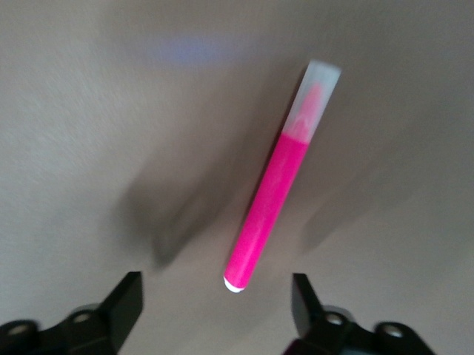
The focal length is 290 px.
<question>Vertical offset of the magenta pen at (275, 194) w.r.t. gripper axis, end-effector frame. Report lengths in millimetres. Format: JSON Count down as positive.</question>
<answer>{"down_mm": -53}</answer>
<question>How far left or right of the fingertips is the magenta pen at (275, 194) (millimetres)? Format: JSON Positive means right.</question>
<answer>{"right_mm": 30}</answer>
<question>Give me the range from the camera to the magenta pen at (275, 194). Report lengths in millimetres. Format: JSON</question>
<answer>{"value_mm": 149}</answer>
